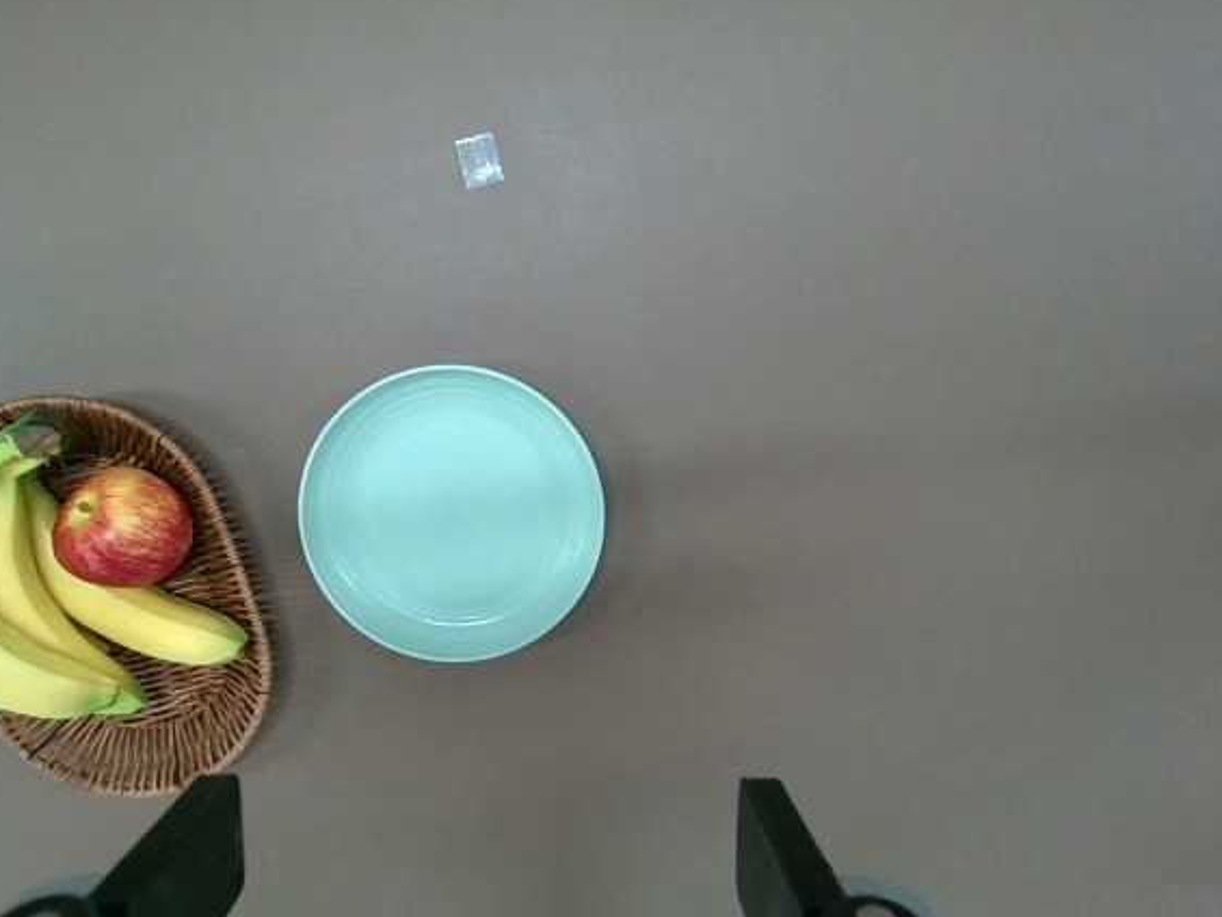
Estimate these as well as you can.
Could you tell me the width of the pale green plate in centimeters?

19.7 centimeters

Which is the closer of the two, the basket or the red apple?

the red apple

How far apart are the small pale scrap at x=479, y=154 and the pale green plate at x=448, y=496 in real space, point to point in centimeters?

21.8 centimeters

